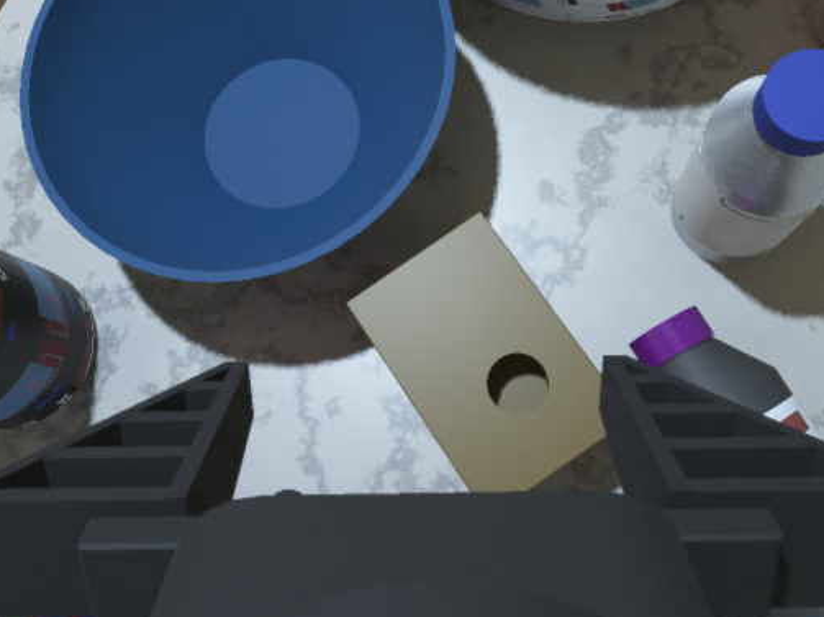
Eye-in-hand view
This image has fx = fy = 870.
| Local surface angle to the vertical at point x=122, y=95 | 35 degrees |
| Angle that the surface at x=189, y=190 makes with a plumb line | 40 degrees |
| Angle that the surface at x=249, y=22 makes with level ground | 50 degrees |
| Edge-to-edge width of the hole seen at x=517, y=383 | 2.3 cm |
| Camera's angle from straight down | 13 degrees |
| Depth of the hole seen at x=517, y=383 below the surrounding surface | 1.9 cm |
